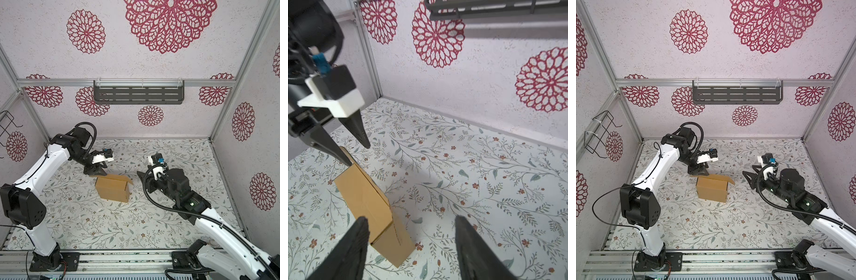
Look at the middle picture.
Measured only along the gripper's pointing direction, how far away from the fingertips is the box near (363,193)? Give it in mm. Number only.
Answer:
142
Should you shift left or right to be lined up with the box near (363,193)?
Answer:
left
